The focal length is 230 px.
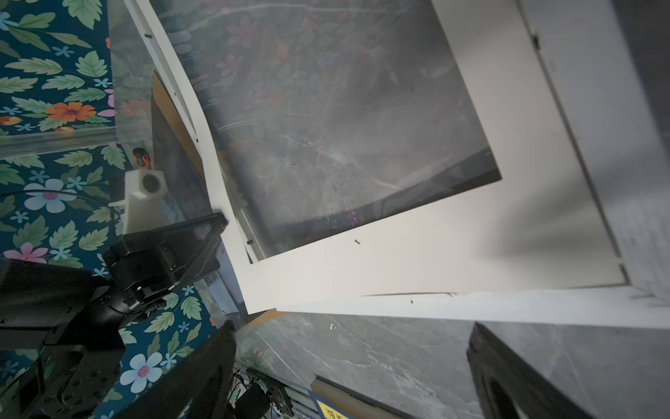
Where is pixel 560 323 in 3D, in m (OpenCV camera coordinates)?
(0.119, 0.064, 0.132)

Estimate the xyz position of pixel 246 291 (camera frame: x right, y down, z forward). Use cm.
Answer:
(-13.9, 11.1, 31.2)

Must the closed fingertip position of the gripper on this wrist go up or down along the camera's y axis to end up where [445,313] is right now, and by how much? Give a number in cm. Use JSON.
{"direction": "down", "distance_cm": 2.1}

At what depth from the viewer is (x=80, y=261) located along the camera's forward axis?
63.9 centimetres

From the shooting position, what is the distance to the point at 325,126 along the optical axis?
189 millimetres

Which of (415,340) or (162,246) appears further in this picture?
(162,246)

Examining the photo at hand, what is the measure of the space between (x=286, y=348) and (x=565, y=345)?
0.40 metres

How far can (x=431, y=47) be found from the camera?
0.416 ft

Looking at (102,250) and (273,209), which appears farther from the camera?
(102,250)

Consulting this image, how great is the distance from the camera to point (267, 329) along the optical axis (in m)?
0.44

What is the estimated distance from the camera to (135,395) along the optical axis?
63.6cm

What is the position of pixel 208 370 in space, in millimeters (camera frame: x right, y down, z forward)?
(-46, 52, 76)

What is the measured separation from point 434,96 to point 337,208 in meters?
0.11

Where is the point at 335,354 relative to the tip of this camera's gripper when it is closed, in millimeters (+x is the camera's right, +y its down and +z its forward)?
(-18, 137, 213)

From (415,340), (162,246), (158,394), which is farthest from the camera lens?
(162,246)

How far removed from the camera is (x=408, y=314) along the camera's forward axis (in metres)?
0.18

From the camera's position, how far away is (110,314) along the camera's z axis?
0.773 feet

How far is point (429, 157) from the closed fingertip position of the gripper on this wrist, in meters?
0.10

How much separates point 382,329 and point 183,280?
214mm

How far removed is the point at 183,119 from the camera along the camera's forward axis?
0.30 m

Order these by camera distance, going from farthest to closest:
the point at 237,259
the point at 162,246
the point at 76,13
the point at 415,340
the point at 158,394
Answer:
the point at 76,13 > the point at 237,259 > the point at 162,246 > the point at 415,340 > the point at 158,394

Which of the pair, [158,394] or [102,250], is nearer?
[158,394]

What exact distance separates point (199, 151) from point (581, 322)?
374mm

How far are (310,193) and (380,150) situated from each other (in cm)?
9.0

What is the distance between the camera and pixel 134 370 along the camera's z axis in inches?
25.46

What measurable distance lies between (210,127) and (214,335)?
0.29m

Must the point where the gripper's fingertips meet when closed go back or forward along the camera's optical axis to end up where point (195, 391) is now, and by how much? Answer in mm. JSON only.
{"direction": "back", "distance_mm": 23}
